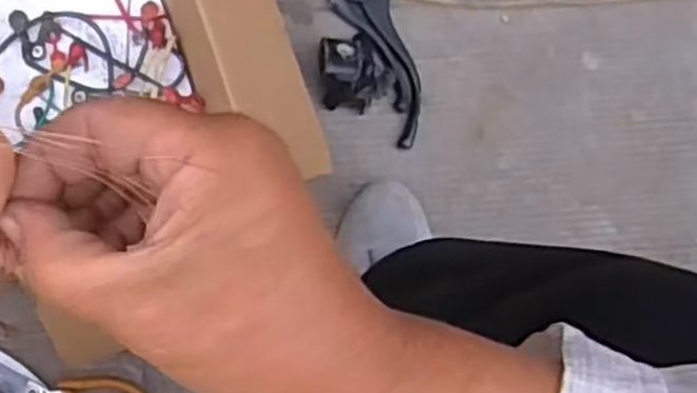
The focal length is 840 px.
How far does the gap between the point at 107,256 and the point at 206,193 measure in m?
0.034

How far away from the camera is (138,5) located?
770 mm

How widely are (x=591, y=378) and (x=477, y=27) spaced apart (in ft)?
2.117

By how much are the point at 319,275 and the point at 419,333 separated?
0.139ft

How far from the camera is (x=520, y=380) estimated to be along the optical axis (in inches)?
10.24

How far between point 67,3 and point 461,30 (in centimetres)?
38.5

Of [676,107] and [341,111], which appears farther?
[676,107]

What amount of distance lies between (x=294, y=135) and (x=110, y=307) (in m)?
0.503

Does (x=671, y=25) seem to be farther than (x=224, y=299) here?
Yes

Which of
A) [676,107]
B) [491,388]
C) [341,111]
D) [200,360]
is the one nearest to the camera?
[200,360]

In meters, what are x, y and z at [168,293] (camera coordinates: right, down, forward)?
(-0.049, 0.026, 0.223)

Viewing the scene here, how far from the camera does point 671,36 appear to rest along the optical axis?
937 millimetres

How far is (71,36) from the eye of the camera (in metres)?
0.747

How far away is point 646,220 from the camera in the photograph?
2.959 ft

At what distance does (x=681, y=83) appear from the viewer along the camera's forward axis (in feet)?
3.072

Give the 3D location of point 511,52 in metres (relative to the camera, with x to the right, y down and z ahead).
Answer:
(0.154, -0.142, 0.877)

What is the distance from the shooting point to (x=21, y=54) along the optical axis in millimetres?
735

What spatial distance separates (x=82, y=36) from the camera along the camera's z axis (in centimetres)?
75.0

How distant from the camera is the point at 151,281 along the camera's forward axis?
0.224 metres

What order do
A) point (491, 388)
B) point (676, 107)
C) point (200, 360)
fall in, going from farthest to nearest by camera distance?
point (676, 107) > point (491, 388) > point (200, 360)

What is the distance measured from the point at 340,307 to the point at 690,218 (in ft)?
2.424

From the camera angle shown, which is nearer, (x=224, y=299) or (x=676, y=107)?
(x=224, y=299)

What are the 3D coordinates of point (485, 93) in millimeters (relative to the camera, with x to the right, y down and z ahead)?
(130, -102, 872)
